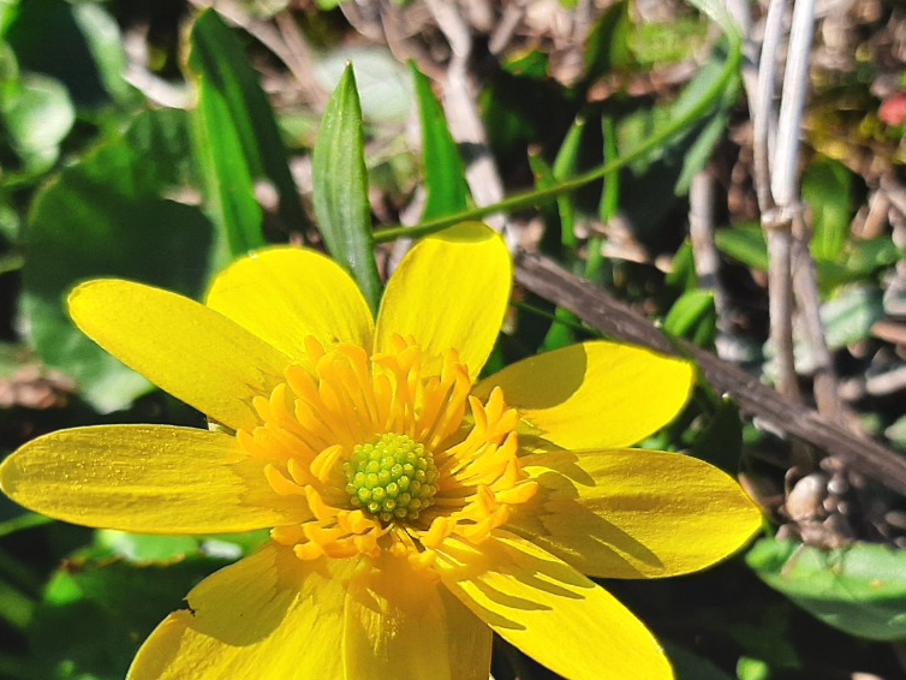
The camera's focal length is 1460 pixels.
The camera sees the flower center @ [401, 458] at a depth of 7 cm.
